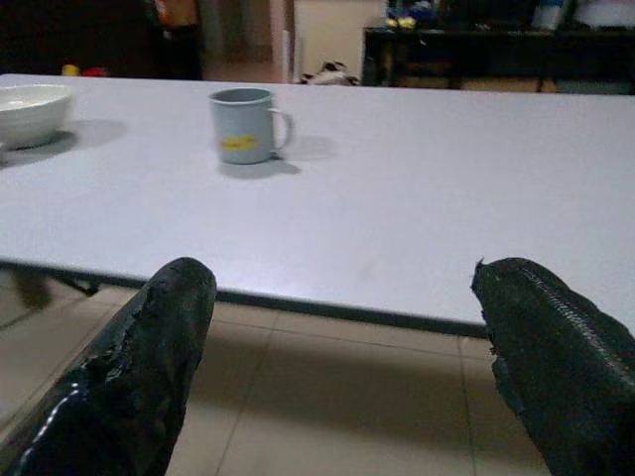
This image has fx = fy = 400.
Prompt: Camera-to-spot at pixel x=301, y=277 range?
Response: 30.8 cm

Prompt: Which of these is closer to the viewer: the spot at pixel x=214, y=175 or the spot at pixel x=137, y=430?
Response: The spot at pixel x=137, y=430

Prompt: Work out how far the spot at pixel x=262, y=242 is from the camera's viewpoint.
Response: 34.6 cm

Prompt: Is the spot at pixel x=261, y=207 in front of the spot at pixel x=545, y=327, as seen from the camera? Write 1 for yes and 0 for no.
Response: 0

